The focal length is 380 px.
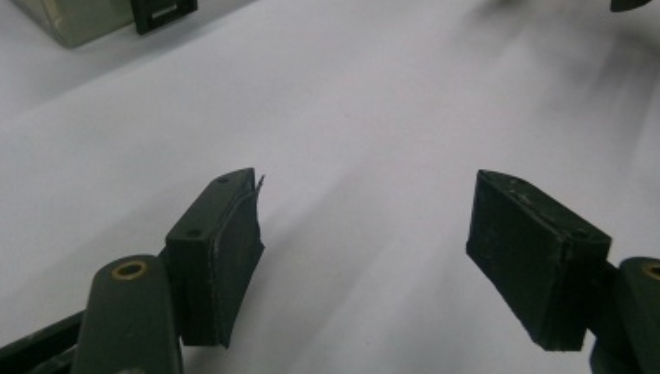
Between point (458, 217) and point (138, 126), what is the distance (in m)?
0.125

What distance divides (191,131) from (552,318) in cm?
12.1

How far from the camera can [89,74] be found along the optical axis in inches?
5.31

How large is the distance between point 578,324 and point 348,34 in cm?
16.0

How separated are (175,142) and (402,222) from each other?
0.088 meters

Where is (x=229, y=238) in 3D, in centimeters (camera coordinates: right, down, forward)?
(-2.0, 1.0, 7.6)

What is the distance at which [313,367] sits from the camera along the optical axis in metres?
0.111

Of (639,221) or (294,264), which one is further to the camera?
(639,221)

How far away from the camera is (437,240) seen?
146 mm

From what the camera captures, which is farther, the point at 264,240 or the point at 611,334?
the point at 264,240

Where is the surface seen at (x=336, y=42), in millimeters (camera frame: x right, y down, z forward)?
(3, -69, 183)

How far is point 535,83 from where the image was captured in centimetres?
21.6

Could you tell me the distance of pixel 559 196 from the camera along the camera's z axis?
6.99 inches

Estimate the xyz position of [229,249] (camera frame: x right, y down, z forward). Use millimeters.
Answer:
(-20, 13, 76)

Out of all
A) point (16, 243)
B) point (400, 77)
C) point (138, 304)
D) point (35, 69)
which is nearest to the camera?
point (138, 304)

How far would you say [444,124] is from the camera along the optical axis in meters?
0.177

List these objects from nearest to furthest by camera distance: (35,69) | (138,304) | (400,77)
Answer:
(138,304)
(35,69)
(400,77)

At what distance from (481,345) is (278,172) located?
9.4 centimetres

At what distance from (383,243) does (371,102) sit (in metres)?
0.067

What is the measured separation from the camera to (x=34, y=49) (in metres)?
0.133

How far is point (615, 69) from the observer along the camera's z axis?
0.251 metres

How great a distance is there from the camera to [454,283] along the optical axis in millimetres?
139

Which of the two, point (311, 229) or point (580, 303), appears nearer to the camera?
point (580, 303)
